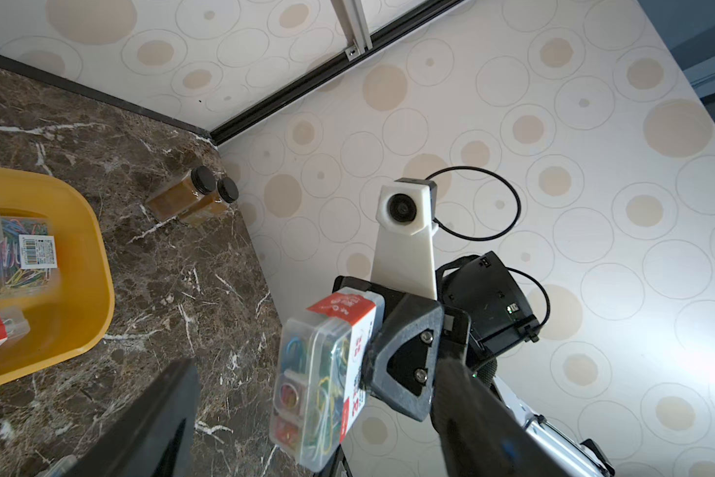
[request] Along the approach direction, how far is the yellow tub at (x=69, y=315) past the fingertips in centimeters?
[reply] 18.2 cm
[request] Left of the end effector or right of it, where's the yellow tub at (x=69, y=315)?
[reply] left
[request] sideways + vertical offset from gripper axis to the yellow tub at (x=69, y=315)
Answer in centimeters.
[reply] left by 24.9 cm, down by 16.9 cm
